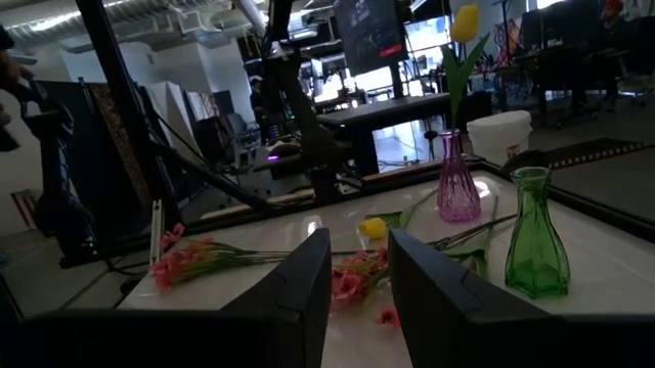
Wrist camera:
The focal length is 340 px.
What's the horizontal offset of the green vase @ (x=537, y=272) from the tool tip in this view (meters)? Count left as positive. -0.205
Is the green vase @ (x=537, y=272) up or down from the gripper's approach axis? down
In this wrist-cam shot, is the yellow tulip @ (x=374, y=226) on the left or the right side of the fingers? right
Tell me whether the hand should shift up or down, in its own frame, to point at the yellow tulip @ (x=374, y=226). down
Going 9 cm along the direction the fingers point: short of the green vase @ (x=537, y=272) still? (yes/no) yes
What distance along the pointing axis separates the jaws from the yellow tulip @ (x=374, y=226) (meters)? 0.392
